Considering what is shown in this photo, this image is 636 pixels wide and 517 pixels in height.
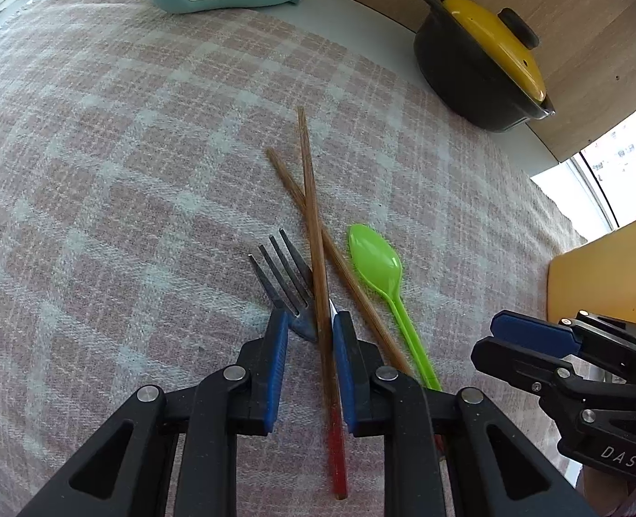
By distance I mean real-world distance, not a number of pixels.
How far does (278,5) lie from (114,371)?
0.314 metres

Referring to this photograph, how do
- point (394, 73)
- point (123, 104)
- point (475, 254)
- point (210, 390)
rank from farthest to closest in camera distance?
point (394, 73)
point (475, 254)
point (123, 104)
point (210, 390)

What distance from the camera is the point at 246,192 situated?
0.137 meters

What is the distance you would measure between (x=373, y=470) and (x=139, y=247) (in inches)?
6.66

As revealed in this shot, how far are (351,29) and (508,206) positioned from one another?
0.232 m

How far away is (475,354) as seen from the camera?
4.71 inches

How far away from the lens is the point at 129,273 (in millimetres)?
108

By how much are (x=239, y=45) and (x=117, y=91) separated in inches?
3.64

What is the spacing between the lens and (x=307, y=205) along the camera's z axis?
0.145 metres

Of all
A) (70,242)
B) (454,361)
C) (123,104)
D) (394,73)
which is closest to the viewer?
(70,242)

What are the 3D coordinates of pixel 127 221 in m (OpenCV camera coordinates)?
(-0.090, -0.017, 0.112)

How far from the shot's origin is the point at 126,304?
10.5 centimetres

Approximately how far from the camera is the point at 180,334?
0.364 ft

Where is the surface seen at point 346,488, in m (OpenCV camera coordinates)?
(0.017, 0.126, 0.117)

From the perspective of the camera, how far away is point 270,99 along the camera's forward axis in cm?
15.5

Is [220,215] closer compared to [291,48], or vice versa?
[220,215]

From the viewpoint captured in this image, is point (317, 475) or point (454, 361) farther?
point (454, 361)

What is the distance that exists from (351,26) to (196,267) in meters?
0.276

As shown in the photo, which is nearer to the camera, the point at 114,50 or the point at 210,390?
the point at 210,390

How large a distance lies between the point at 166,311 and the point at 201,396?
0.058 metres

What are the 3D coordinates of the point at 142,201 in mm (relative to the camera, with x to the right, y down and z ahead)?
(-84, -27, 116)

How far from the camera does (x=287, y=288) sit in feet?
0.436

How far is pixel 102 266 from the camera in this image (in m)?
0.103
